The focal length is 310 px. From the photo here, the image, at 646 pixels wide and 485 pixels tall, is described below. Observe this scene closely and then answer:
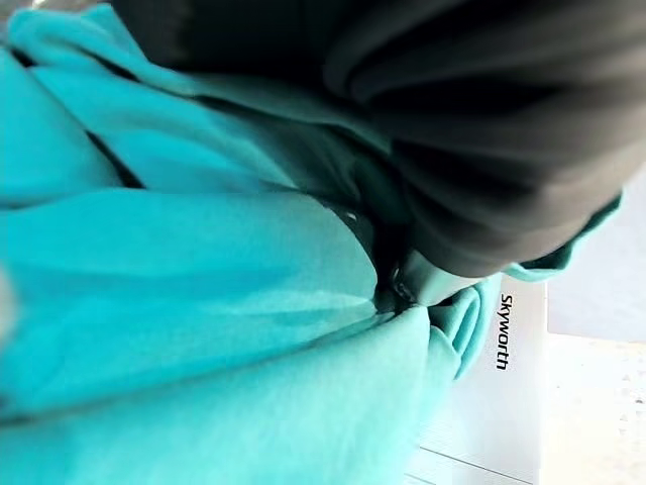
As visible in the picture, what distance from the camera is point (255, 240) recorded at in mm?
72

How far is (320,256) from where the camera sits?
7.4 cm

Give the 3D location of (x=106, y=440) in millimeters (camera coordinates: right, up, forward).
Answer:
(-52, -42, 74)

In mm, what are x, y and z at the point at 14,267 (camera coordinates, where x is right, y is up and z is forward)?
(-81, -2, 81)

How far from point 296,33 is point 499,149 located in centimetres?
4.5

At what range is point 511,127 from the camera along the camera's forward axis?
0.163 ft

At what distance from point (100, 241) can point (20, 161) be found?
0.122ft

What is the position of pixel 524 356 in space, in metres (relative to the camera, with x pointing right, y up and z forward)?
(0.139, -0.069, 0.228)

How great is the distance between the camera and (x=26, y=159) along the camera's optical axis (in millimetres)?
86

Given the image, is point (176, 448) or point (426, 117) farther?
point (176, 448)

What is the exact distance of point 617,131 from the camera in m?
0.04

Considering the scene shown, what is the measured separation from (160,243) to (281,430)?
2.27 inches

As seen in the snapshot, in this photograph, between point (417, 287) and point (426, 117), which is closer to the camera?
point (426, 117)

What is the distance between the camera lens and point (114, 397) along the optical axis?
71 millimetres

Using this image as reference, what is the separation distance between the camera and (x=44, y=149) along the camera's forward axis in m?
0.09

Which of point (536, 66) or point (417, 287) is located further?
point (417, 287)

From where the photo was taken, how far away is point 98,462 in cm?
7.6

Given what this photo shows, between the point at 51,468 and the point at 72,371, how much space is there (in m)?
0.02

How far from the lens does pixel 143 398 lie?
72 mm

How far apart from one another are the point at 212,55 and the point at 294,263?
5.1 cm

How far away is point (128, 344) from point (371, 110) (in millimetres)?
74
